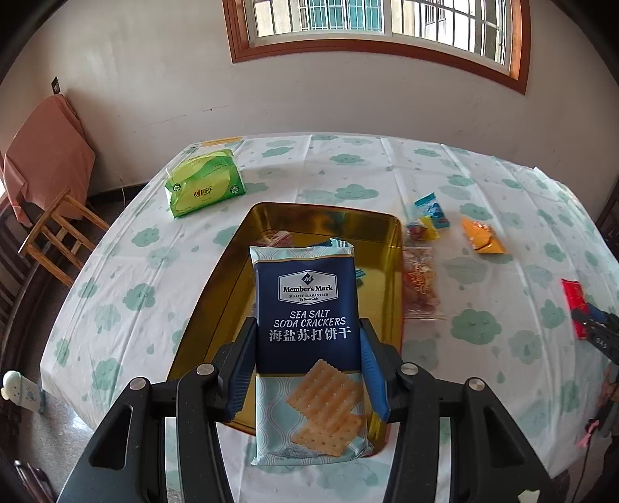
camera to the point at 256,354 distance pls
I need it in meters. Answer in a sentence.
Measured from the camera, the point at 256,354 is 0.103 meters away.

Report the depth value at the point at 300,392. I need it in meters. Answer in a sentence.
In camera coordinates, the point at 300,392 has a depth of 0.095 meters.

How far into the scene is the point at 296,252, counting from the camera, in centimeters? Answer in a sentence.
From the viewpoint of this photo, the point at 296,252 is 12.3 centimeters away.

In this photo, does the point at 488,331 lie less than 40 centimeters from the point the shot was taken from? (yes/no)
yes

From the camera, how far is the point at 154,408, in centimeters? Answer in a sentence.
In this image, the depth of the point at 154,408 is roughly 5.8 centimeters.

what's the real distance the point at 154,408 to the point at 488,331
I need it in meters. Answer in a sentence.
The point at 488,331 lies at a distance from the point at 154,408 of about 0.296 meters.

